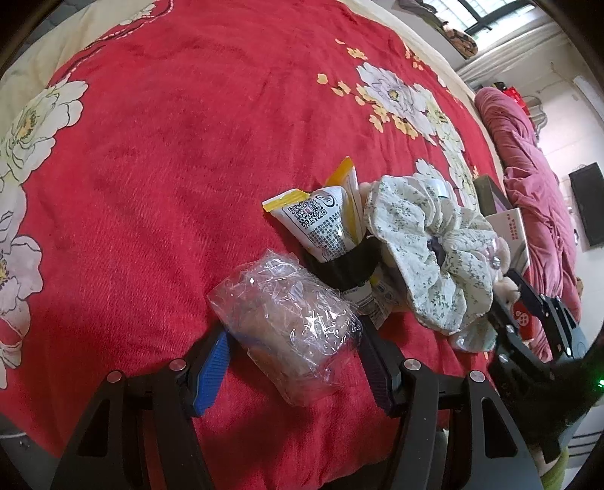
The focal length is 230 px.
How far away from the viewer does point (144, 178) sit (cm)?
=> The depth is 9.8 centimeters.
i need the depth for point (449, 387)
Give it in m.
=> Around 0.062 meters.
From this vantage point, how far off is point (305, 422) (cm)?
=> It's about 10.6 centimeters away.
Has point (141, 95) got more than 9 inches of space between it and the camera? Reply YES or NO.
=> NO
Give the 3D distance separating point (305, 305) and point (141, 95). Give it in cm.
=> ~17.1 centimeters
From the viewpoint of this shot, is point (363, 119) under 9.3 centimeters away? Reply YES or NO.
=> NO
